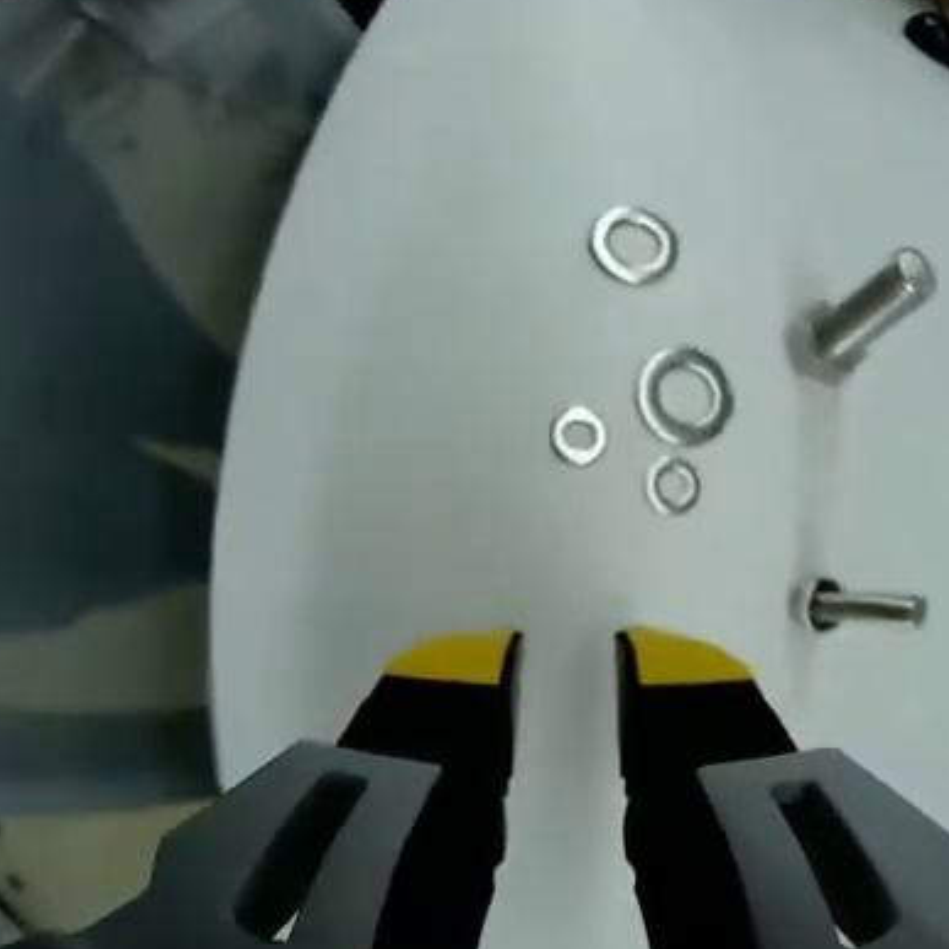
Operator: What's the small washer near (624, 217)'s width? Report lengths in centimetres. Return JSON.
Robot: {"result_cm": 3}
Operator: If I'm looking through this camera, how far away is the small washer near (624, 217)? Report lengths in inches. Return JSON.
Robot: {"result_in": 8}
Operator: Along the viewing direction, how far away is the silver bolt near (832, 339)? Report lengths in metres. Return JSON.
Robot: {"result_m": 0.17}
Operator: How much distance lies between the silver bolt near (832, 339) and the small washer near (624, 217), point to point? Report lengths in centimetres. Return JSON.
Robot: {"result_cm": 10}
